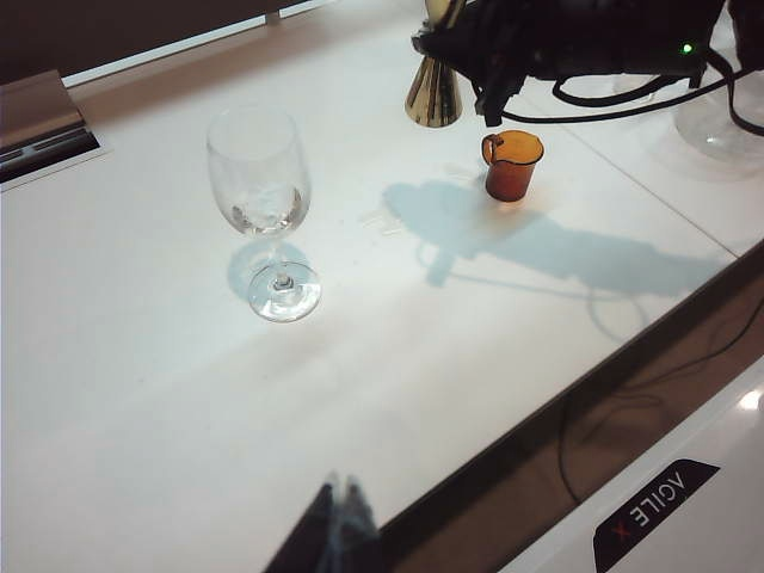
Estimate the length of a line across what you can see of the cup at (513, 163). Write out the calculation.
Real span: about 8.0 cm
Edges: (513, 130), (513, 201)
Span in the image = 201 - 130 = 71 px
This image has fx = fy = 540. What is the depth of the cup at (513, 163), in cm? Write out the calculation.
Depth = focal length * real span / span in the image = 540 * 8.0 / 71 = 60.8 cm
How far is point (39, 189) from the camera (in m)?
0.631
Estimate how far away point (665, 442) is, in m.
0.471
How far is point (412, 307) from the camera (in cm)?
55.7
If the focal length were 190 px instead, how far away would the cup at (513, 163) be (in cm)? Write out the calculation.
Depth = focal length * real span / span in the image = 190 * 8.0 / 71 = 21.4 cm
